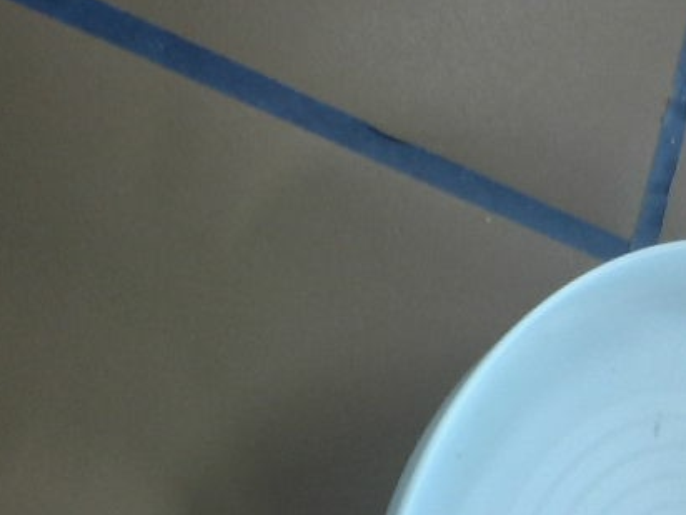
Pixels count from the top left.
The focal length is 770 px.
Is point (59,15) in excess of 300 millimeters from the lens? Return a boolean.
False
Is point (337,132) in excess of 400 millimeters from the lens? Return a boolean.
False
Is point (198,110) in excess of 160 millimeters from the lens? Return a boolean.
True
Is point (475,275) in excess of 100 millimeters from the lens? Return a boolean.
True
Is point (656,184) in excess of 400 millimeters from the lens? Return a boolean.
False
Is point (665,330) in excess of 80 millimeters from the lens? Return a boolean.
True
